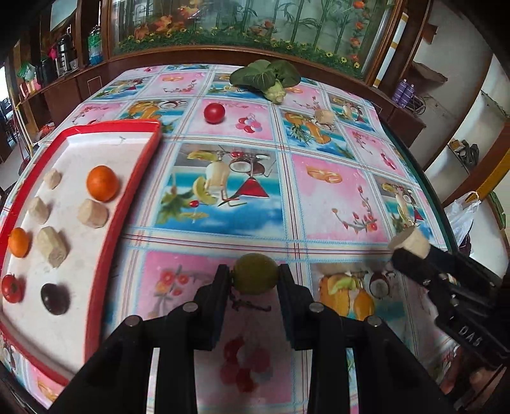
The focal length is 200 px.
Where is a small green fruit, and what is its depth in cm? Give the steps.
Pixel: (255, 273)
Endpoints: (233, 274), (277, 274)
Apparent span = 277 − 233 = 44 px
Real span ≈ 2.4 cm
Distance = focal length × real span / apparent span = 200 × 2.4 / 44 = 10.9 cm
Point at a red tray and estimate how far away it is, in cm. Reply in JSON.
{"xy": [140, 165], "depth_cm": 15.8}
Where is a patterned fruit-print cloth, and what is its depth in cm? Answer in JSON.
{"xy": [334, 178], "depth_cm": 23.7}
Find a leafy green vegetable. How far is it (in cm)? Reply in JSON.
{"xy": [265, 78], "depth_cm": 30.0}
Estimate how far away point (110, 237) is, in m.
0.120
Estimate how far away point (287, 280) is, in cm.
9.2
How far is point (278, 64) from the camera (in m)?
0.297
